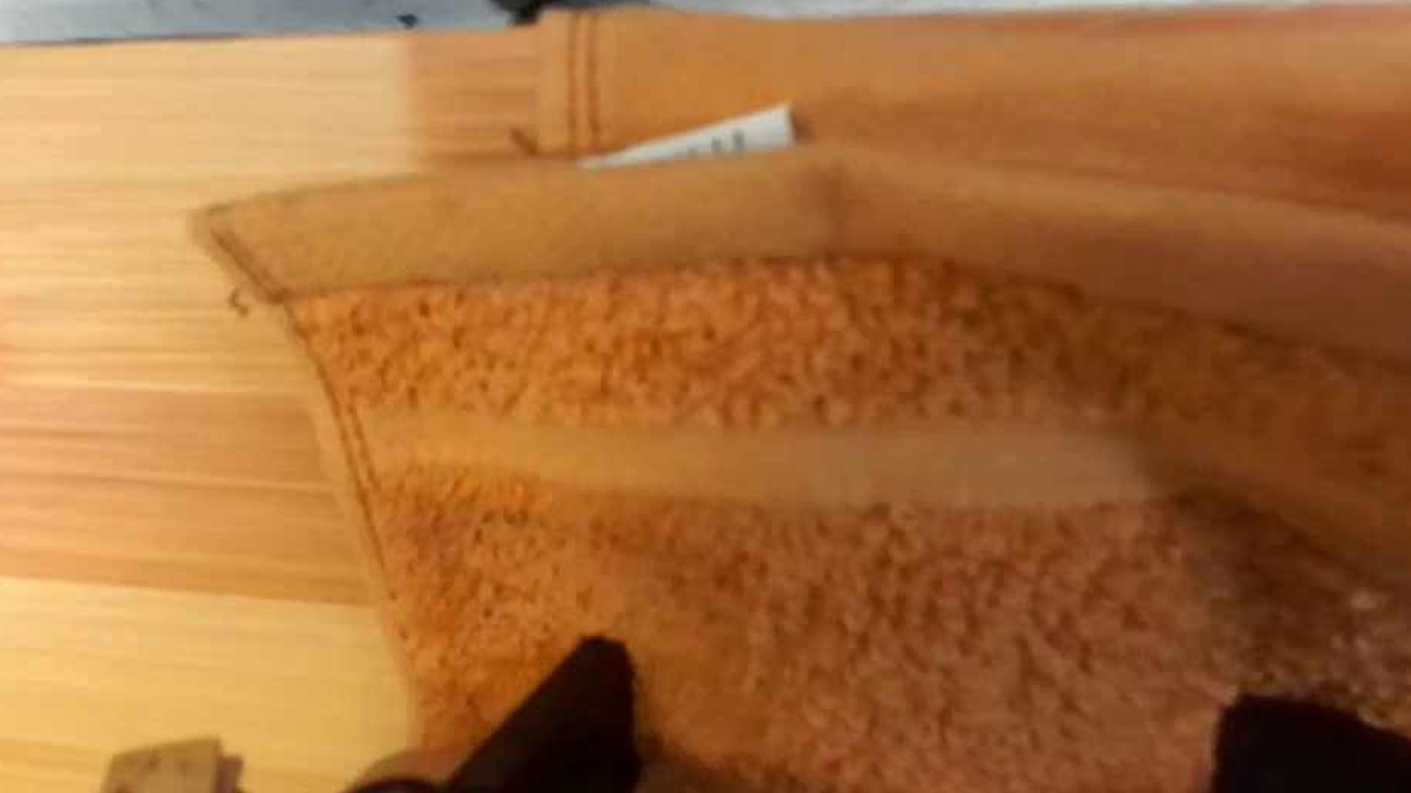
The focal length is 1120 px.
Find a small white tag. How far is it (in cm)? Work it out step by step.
Location: (725, 131)
Edge pixels: (579, 160), (793, 125)
Size in the image = √((793 − 579)² + (160 − 125)²) = 217 px
Physical size ≈ 2.6 cm
Distance from the camera = focal length × physical size / size in the image = 1120 × 2.6 / 217 = 13.4 cm
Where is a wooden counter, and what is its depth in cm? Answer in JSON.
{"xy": [128, 650], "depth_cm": 17.7}
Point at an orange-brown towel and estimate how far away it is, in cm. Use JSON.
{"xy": [844, 638], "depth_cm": 14.3}
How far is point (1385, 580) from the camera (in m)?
0.13
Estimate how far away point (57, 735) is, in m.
0.18
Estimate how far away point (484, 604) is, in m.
0.15
